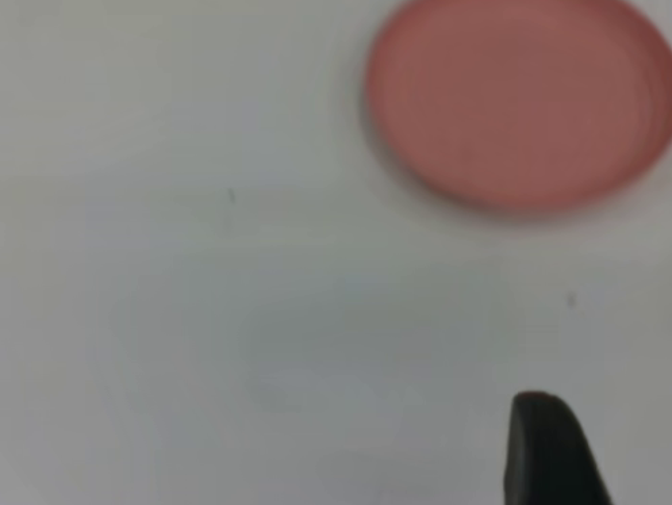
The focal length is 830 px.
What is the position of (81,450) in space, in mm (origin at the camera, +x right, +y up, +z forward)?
(-133, -104, 440)

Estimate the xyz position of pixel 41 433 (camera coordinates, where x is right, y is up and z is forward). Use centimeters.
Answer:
(-15.6, -9.6, 44.5)

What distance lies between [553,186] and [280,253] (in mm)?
171

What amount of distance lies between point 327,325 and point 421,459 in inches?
3.58

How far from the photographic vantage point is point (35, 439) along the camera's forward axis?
44.3 centimetres

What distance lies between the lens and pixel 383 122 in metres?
0.525

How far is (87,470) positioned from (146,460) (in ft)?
0.100

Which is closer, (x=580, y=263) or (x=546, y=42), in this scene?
(x=580, y=263)

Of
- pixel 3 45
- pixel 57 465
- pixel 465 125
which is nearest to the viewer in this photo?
pixel 57 465

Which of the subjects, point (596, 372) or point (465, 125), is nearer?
point (596, 372)

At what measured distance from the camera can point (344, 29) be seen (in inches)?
22.63

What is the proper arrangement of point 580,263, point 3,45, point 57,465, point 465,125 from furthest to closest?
1. point 3,45
2. point 465,125
3. point 580,263
4. point 57,465

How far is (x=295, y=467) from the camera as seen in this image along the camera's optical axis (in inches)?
16.92

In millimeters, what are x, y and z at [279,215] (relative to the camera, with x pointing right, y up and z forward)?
(-35, 22, 505)

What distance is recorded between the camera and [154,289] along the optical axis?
0.484m

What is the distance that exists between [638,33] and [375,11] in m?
0.177

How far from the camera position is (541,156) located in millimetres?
515

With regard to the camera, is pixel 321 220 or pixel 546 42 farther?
pixel 546 42

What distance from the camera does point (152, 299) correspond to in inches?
18.92

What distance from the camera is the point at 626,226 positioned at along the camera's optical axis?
1.610 feet

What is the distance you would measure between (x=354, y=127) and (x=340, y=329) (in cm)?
14.2

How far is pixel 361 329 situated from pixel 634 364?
0.150 m

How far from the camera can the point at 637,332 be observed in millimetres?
458
